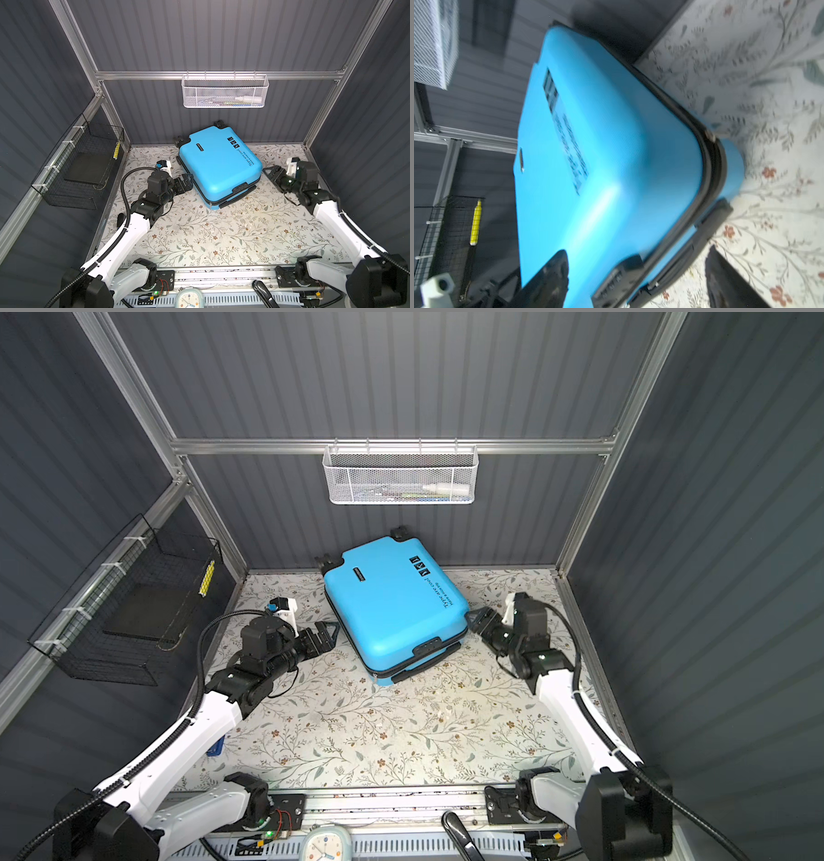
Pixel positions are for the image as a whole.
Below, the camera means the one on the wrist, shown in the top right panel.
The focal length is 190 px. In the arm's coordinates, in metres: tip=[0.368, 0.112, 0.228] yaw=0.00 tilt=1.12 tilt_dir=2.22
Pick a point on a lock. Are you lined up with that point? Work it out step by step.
Lock: pixel (617, 282)
Spot straight below the gripper: (776, 237)
Offset right in the picture ≈ -0.090 m
Offset up in the picture ≈ -0.033 m
Picture right, in the arm's axes = (cos(yaw), sin(yaw)) = (cos(0.00), sin(0.00)) = (1.000, 0.000)
Picture up, in the arm's axes = (-sin(yaw), cos(yaw)) = (0.000, 1.000)
Move = offset right × picture right + offset up × picture up = -0.090 × (1.000, 0.000) + (-0.033) × (0.000, 1.000) = (-0.090, -0.033) m
Target = tip + move = (0.368, 0.112) + (-0.090, -0.033) = (0.278, 0.079) m
Length of the move = √((-0.090)² + (-0.033)²) = 0.096 m
Lined up (within 0.02 m)? 0.096 ≥ 0.02, so no
